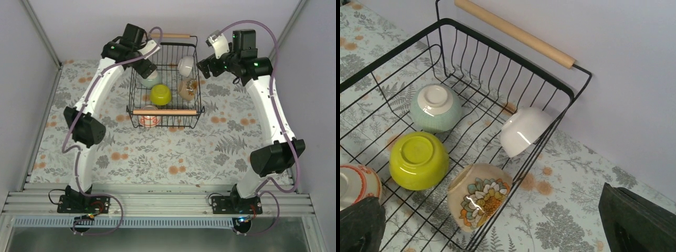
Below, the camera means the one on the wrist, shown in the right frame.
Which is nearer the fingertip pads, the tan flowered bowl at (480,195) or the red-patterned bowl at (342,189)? The tan flowered bowl
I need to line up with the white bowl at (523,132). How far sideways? Right by 5.2 cm
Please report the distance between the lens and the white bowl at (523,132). ~38.7 cm
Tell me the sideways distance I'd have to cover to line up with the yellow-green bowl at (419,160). Left by 12.6 cm
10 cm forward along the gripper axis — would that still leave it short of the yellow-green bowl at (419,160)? Yes
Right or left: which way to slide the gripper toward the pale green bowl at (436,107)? Left
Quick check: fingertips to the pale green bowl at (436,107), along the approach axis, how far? ~34.3 cm
